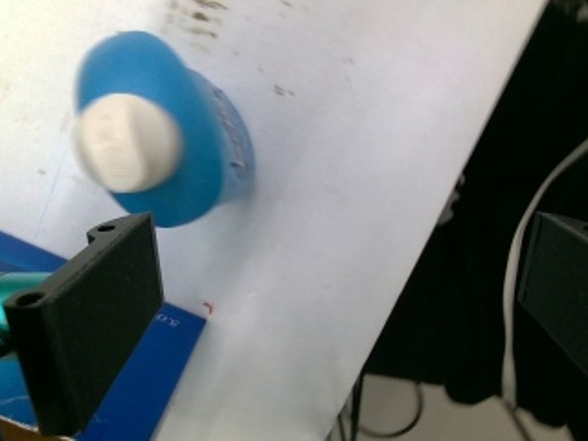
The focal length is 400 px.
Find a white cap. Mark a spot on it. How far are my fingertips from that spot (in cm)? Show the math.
Where the fingertips would meet: at (339, 247), depth ≈ 11.4 cm
White cap: at (127, 142), depth ≈ 13.2 cm
Forward = object depth − fingertip depth = 13.2 − 11.4 = 1.8 cm
Right of the fingertips ≈ -6.9 cm
Down from the fingertips ≈ -3.4 cm
Distance = √(forward² + right² + down²) = √(1.8² + (-6.9)² + (-3.4)²) = 7.9 cm
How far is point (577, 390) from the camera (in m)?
0.406
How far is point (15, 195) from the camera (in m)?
0.316
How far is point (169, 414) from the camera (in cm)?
35.2
